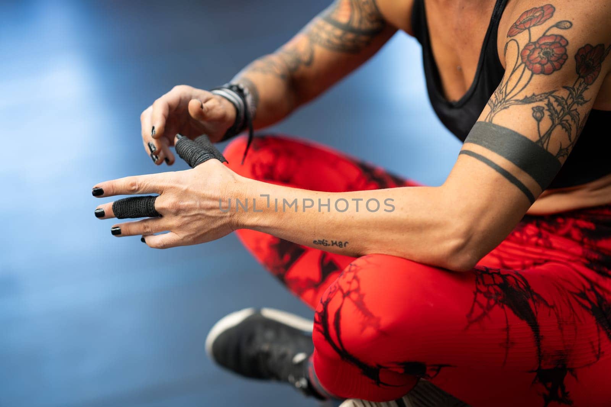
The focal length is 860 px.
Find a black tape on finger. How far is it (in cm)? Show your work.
Position in the image: (197, 150)
Endpoints: (176, 146), (226, 159)
Apparent size = sqrt((226 - 176)^2 + (159 - 146)^2) = 52 px
True size ≈ 5.4 cm
Depth = focal length * true size / apparent size = 860 * 5.4 / 52 = 89.3 cm
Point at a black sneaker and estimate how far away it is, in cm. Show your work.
Position in the image: (263, 346)
Endpoints: (209, 332), (308, 357)
Apparent size = sqrt((308 - 209)^2 + (357 - 332)^2) = 102 px
True size ≈ 14.1 cm
Depth = focal length * true size / apparent size = 860 * 14.1 / 102 = 118.9 cm
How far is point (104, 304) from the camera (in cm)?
132.4
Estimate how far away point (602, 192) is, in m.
0.914
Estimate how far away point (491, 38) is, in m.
0.890
